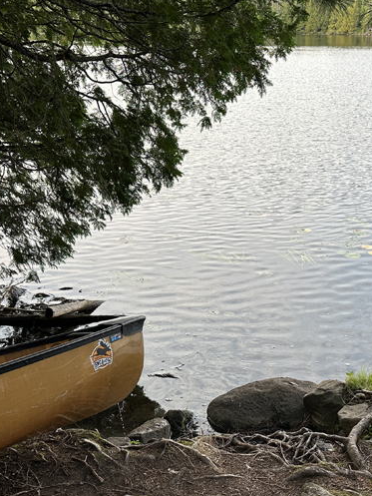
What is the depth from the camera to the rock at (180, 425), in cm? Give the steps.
Edges: (163, 417), (194, 417)
Real size across the line of sight: about 29.3 cm
Apparent size = 194 - 163 = 31 px
Focal length: about 630 px
Distance = focal length * real size / apparent size = 630 * 29.3 / 31 = 595.5 cm
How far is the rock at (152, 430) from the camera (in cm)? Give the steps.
Edges: (128, 436), (170, 427)
Real size across the line of sight: about 37.1 cm
Apparent size = sqrt((170 - 128)^2 + (436 - 427)^2) = 43 px
Distance = focal length * real size / apparent size = 630 * 37.1 / 43 = 543.6 cm
